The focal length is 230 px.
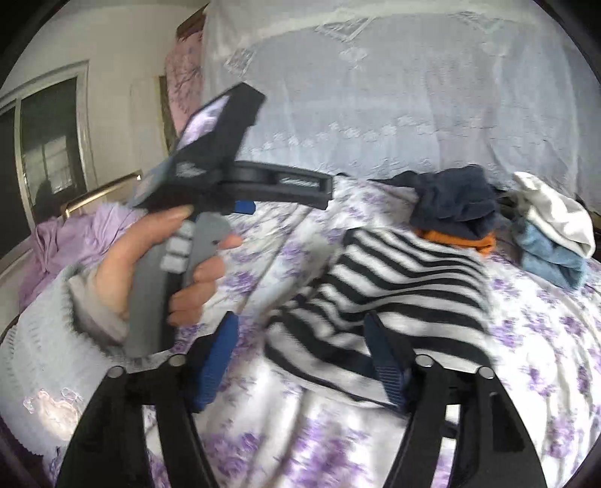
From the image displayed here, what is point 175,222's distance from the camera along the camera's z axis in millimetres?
124

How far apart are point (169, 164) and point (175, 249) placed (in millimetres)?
58

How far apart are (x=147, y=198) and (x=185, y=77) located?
62.61 inches

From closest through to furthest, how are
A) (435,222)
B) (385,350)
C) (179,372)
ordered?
(179,372) → (385,350) → (435,222)

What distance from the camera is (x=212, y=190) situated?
0.421 feet

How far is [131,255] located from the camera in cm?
11.9

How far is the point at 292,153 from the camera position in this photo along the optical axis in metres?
0.788

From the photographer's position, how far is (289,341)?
0.196 meters

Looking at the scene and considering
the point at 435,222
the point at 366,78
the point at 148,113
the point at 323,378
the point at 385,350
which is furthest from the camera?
the point at 148,113

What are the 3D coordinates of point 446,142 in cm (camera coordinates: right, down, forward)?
(41.0, -32.4, 50.9)

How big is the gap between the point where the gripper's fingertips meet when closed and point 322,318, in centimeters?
8.2

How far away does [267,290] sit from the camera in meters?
0.264

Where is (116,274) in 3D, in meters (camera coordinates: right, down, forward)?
(-0.119, 0.012, 0.114)

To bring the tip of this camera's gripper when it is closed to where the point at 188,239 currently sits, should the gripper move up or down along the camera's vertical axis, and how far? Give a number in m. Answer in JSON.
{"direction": "up", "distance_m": 0.047}

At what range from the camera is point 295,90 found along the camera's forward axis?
65.4cm

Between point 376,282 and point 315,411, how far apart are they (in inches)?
5.48

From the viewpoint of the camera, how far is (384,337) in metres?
0.092

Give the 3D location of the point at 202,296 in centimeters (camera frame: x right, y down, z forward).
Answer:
(-7.1, 2.9, 15.3)

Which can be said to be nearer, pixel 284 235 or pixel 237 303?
pixel 237 303

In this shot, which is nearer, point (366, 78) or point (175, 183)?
point (175, 183)

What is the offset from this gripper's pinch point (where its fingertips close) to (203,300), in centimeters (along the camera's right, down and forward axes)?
(-7.2, -0.4, 2.5)

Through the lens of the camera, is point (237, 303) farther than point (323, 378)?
Yes

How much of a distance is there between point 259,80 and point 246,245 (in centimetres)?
71.8

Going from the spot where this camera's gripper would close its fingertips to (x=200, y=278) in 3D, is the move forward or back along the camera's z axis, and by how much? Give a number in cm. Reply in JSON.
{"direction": "forward", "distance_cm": 2.3}

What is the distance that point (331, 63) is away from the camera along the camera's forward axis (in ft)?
1.804

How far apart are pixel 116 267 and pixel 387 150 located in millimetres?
718

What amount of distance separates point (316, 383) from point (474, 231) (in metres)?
0.343
